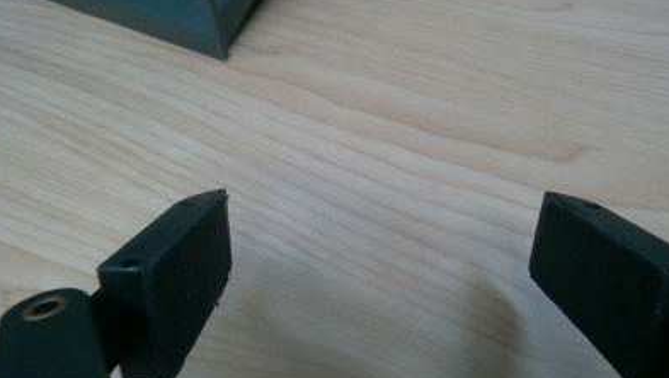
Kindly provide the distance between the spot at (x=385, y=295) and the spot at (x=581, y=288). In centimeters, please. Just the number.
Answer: 5.1
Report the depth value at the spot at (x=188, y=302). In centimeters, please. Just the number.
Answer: 7.0
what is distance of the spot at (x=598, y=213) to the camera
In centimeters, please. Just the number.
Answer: 7.5
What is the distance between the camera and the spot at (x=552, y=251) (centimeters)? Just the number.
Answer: 8.1
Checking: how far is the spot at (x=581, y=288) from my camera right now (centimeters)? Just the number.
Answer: 7.3
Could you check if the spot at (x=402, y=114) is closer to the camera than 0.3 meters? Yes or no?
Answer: yes
